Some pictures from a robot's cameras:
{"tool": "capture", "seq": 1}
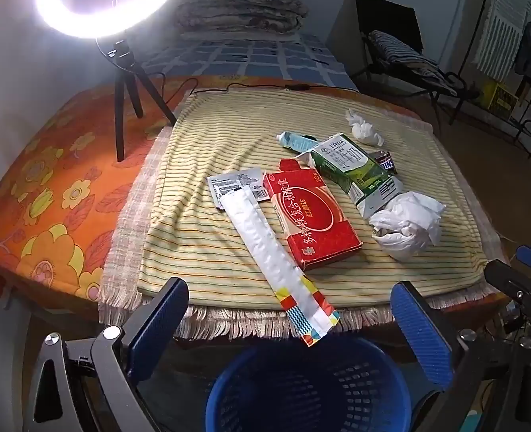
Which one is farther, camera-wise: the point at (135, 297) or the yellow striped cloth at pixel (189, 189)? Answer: yellow striped cloth at pixel (189, 189)
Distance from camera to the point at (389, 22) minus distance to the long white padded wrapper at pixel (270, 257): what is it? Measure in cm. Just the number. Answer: 87
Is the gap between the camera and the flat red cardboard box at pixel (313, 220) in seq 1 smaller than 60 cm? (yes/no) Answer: Yes
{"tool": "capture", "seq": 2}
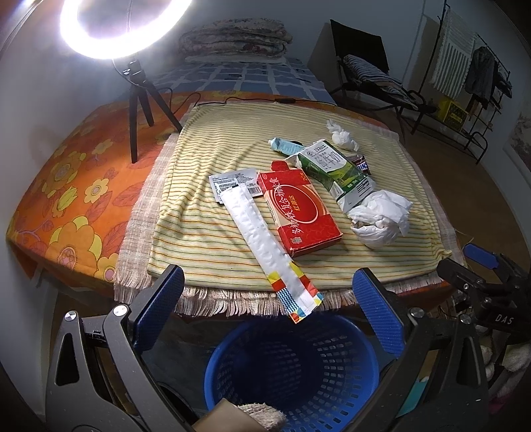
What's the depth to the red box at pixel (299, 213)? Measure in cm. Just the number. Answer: 28
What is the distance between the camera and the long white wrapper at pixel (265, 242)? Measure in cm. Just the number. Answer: 25
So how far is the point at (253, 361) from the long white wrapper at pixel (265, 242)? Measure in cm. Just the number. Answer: 35
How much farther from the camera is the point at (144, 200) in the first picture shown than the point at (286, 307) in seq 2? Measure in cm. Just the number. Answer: 10
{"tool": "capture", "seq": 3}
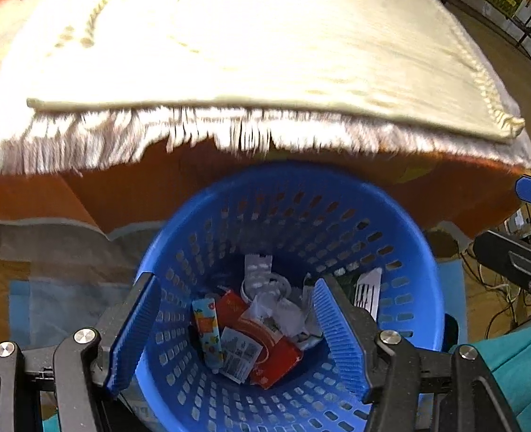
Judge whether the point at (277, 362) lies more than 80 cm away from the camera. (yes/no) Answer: No
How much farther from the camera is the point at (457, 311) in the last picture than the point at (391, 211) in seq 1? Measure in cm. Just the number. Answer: 22
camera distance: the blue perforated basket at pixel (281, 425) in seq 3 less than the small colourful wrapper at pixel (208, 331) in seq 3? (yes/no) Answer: Yes
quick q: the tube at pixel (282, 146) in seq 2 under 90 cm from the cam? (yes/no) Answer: Yes
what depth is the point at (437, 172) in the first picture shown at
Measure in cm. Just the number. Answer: 41
